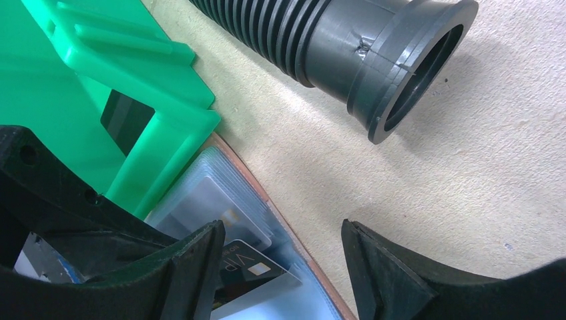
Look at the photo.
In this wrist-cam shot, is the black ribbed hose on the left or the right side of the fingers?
right
